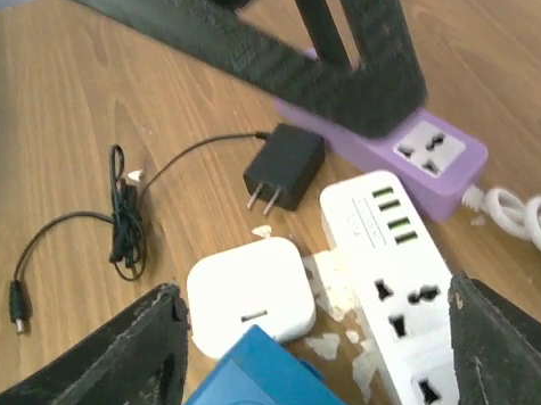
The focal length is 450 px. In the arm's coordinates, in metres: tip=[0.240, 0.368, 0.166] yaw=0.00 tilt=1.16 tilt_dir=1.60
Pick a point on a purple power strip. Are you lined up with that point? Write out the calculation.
Purple power strip: pixel (435, 192)
Where the gripper would land if lowered vertically: (334, 399)
Error right in the picture ≈ 0.060 m
Error up in the picture ≈ 0.112 m
Picture right, in the arm's axes = (cos(yaw), sin(yaw)) = (cos(0.00), sin(0.00)) = (1.000, 0.000)
Picture up, in the arm's axes = (-sin(yaw), cos(yaw)) = (0.000, 1.000)
Move = error right × picture right + error up × picture up = 0.060 × (1.000, 0.000) + 0.112 × (0.000, 1.000) = (0.060, 0.112) m
Target = tip + move = (0.240, 0.368) + (0.060, 0.112) = (0.300, 0.480) m
Distance to move = √(0.060² + 0.112²) = 0.127 m
Lined up (within 0.02 m)? 0.127 ≥ 0.02, so no
